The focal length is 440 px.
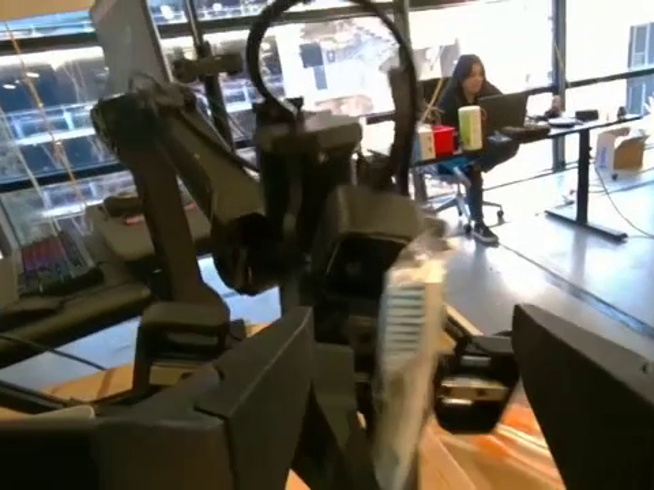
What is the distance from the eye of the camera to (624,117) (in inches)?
101.70

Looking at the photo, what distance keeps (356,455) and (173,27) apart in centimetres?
358.7

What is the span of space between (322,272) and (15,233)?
12.088 ft

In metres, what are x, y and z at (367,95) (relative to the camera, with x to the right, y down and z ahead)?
(0.338, -1.229, 3.610)

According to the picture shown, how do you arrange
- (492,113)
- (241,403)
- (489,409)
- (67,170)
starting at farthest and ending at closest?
(67,170)
(492,113)
(489,409)
(241,403)

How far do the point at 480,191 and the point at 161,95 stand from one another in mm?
2900

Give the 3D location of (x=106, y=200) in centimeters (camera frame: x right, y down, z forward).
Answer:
(-56.8, -11.6, 121.6)

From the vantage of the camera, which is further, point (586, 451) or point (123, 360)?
point (123, 360)

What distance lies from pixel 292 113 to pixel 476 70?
2.680m

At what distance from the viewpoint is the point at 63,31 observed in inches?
117.49

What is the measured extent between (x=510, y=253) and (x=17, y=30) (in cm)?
342.5

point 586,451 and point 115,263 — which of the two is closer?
point 586,451

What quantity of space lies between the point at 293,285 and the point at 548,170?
14.328 feet

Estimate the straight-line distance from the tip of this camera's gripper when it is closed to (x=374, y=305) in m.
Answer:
0.106

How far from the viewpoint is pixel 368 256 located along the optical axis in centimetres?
19.6

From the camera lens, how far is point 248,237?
304 millimetres

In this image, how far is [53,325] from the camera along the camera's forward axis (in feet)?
2.693

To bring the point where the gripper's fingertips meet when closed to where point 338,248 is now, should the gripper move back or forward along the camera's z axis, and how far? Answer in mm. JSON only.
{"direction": "forward", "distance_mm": 87}

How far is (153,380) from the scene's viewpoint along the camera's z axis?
0.612 feet

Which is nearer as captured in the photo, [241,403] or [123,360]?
[241,403]

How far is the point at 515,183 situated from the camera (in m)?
3.994

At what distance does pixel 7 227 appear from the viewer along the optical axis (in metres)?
3.206

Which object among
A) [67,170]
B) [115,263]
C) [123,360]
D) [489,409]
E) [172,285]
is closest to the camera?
[489,409]

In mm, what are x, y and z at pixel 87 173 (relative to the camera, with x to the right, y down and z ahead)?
(-1656, -500, 3272)

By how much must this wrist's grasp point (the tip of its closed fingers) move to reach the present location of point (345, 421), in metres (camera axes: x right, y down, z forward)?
(-0.016, 0.047, 0.057)

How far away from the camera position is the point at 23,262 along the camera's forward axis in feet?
3.629

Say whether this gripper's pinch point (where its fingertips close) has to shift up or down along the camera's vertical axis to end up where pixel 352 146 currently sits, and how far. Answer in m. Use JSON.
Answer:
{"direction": "up", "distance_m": 0.074}
